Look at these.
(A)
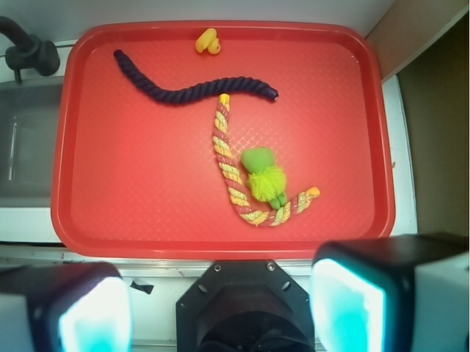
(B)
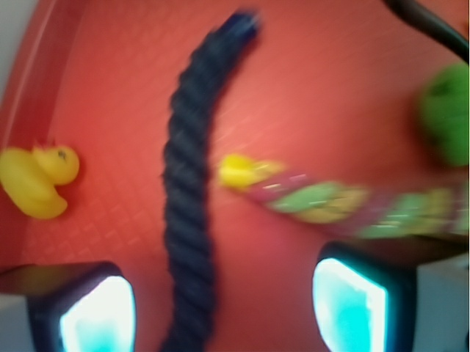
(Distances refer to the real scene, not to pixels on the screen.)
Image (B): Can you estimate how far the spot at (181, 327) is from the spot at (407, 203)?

approx. 96 mm

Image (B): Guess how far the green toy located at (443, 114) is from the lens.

approx. 74 mm

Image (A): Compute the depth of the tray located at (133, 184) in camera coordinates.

approx. 292 mm

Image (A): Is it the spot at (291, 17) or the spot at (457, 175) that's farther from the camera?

the spot at (291, 17)

